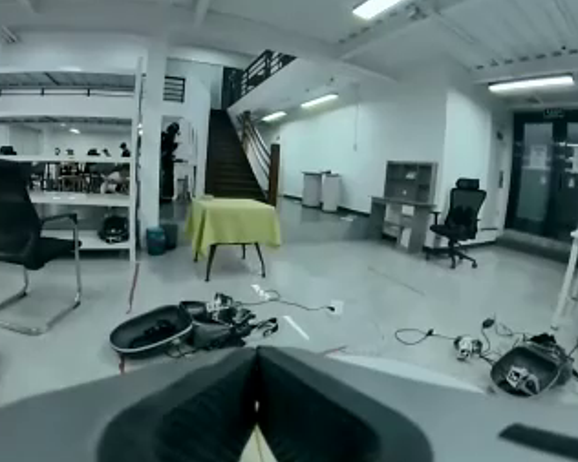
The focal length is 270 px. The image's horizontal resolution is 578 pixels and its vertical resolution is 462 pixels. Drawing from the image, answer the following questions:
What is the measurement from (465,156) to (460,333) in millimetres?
3063

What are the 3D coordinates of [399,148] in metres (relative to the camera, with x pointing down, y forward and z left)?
(-1.268, 4.117, -1.754)

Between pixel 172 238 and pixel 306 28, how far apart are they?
3059 mm

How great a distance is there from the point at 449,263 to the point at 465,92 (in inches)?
99.22

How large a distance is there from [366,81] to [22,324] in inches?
216.07

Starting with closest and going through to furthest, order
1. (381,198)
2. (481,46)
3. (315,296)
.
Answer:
(315,296) < (481,46) < (381,198)

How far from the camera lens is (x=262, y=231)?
2283mm

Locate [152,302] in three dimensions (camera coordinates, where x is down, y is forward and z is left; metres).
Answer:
(0.510, 1.743, 0.934)

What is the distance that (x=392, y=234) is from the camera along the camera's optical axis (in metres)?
4.274

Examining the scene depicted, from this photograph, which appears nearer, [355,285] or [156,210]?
[355,285]

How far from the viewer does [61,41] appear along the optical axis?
13.156 feet

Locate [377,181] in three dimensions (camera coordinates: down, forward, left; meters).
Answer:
(-0.820, 4.549, -1.505)

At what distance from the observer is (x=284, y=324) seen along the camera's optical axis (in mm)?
1709

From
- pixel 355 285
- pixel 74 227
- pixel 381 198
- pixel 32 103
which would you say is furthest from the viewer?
pixel 32 103

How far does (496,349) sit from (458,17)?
10.352 feet

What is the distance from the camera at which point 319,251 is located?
11.559 ft

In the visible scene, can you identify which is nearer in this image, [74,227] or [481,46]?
[74,227]

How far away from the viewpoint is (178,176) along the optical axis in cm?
521.4

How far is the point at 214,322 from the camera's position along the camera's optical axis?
4.866ft

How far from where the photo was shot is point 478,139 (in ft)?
12.564

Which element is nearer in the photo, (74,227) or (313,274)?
(74,227)

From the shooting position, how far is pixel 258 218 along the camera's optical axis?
7.404ft

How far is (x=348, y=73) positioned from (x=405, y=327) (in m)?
3.902
